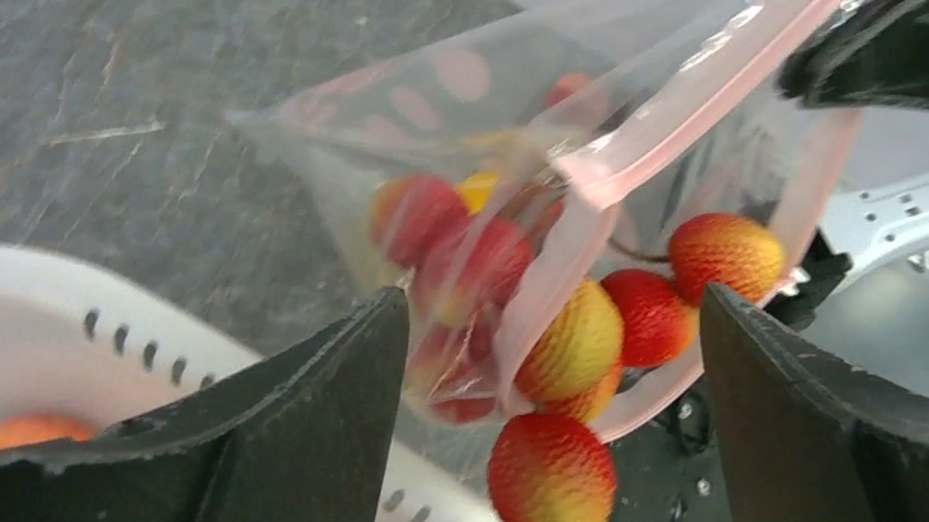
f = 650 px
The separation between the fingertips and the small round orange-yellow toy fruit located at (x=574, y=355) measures 33 millimeters.
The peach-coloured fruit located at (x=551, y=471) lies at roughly 169 millimeters from the camera.
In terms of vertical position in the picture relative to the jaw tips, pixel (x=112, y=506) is further down.
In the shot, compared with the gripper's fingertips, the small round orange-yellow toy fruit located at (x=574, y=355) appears lower.
